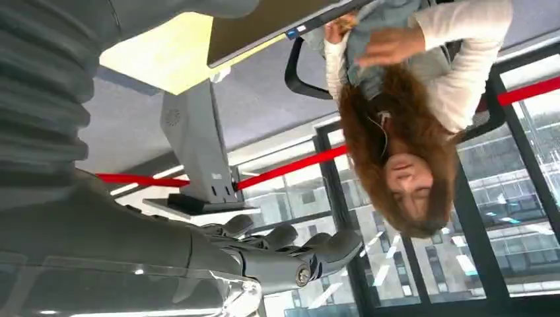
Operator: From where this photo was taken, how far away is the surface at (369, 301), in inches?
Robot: 95.5
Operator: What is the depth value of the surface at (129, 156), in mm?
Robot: 2888
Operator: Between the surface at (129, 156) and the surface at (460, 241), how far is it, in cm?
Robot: 303.6
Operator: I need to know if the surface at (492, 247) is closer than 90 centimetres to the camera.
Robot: no
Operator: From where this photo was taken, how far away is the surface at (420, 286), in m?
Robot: 2.199
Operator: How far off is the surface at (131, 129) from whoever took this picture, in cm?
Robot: 239.7
